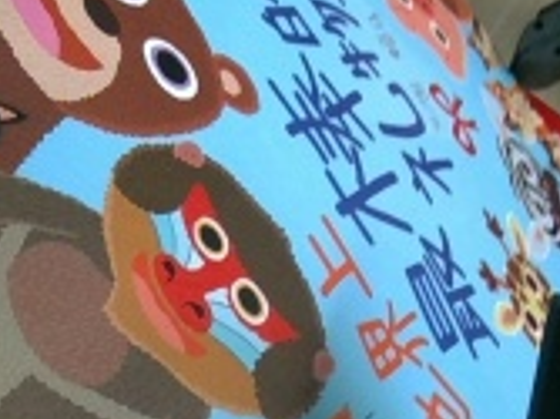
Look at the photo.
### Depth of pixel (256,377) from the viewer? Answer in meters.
0.096 meters.

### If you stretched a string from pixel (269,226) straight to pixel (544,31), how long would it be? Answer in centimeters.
18.9 centimeters.

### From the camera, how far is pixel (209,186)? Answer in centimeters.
11.0 centimeters.

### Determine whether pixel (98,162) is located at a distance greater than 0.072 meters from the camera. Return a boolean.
True

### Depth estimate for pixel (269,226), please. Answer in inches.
4.7 inches.

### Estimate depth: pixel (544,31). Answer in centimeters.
27.3 centimeters.

